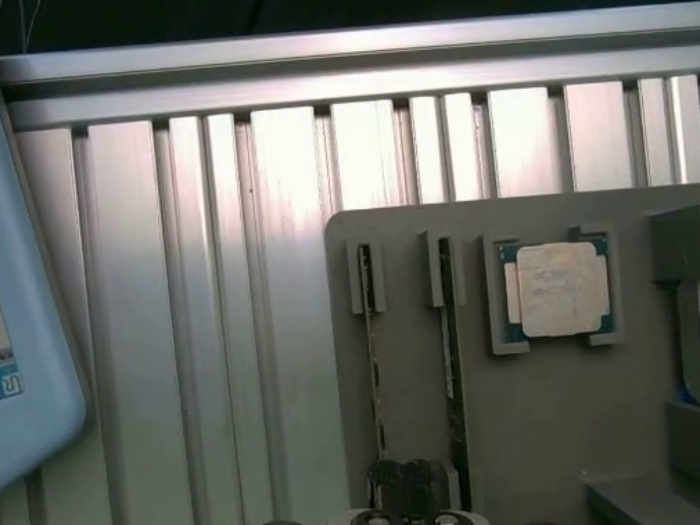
> what is distance between the square silver processor at (x=559, y=292) and pixel (x=469, y=305)
Use millimetres.
The estimated distance from pixel (x=469, y=305) to the square silver processor at (x=559, y=292) is 42 mm.
> depth of the square silver processor at (x=559, y=292)
Use millimetres.
Relative to the camera, the square silver processor at (x=559, y=292) sits at a depth of 251 mm.
> Depth check: is pixel (x=81, y=2) in front of pixel (x=140, y=298) from the camera's point of view?
No
> Is pixel (x=571, y=83) more than 700 mm from where the picture was taken?
No
> I'd like the distance from the camera to pixel (x=469, y=305). Use millimetres.
The camera sees pixel (x=469, y=305) at a depth of 262 mm.
> I need to know if pixel (x=384, y=413) is closer than 500 mm to the camera.
Yes
